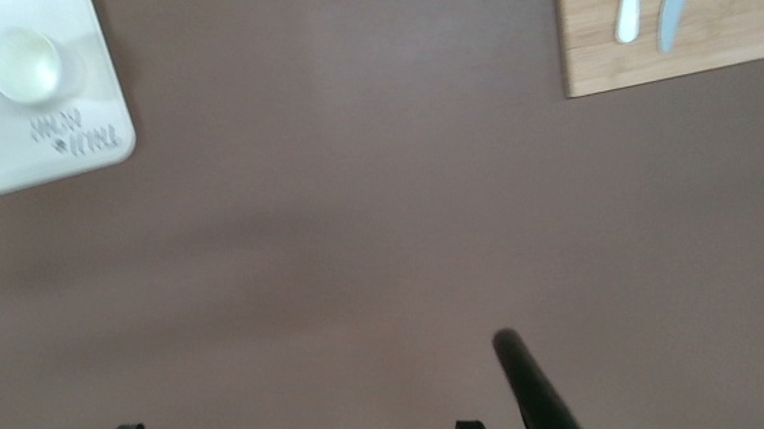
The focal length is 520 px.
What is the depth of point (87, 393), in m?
0.719
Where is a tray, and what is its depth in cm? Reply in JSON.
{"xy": [49, 143], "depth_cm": 63.8}
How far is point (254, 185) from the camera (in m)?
0.651
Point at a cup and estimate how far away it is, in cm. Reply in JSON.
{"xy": [24, 62], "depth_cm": 60.9}
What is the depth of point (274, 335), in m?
0.698
